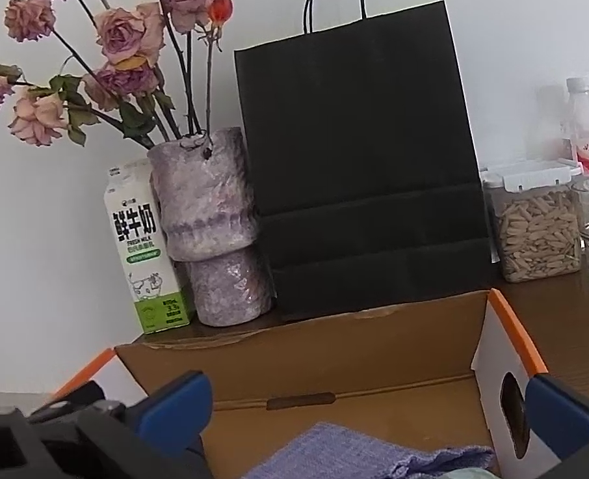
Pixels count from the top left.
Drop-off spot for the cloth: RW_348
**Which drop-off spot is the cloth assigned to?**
The cloth is assigned to RW_348.

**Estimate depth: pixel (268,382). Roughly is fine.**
39 cm

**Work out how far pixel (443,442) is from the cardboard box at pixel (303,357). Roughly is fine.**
13 cm

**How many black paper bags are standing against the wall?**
There is one black paper bag.

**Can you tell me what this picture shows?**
An open cardboard box with cloth inside sits in front of a milk carton, a vase of dried-looking flowers, a black paper bag and a clear container on a dark wooden surface.

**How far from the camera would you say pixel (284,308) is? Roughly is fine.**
59 cm

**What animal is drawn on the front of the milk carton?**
a cow

